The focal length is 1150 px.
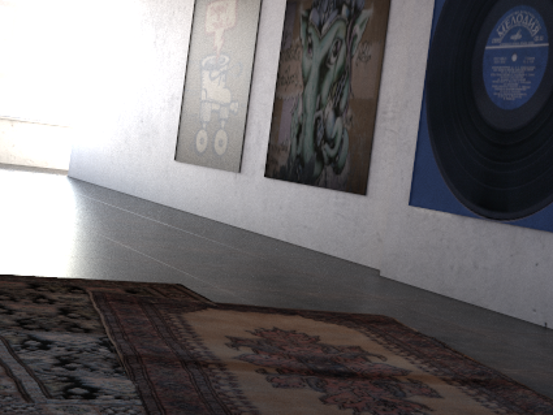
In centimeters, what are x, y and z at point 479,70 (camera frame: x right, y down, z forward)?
(142, -95, 795)

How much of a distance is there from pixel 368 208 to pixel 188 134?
195 inches

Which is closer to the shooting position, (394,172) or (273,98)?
(394,172)

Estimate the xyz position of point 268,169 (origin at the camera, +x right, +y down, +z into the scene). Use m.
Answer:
(-0.08, -0.39, 11.83)

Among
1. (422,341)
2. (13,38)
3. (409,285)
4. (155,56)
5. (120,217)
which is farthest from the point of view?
(13,38)

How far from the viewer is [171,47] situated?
15269 millimetres

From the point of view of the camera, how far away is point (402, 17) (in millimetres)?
9530

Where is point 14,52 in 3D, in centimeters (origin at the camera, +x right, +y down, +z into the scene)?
(-488, -290, 2185)

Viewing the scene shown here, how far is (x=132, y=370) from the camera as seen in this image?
13.6ft

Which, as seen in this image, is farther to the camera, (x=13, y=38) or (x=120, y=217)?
(x=13, y=38)

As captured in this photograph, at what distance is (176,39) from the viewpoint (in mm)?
15098

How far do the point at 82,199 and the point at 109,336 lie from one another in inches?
366

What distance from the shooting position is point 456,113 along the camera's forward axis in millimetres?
8184

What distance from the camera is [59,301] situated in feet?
18.5

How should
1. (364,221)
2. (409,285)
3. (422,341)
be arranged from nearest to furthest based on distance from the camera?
(422,341), (409,285), (364,221)

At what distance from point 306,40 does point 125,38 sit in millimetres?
6656

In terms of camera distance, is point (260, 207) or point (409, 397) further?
point (260, 207)

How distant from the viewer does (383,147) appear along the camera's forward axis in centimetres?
963

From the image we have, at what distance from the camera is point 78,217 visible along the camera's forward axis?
11.1 meters

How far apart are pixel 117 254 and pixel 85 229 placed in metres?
1.74

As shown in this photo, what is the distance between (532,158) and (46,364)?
13.4 ft

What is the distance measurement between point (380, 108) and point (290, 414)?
20.6 feet

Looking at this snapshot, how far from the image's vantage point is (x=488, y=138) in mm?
7771
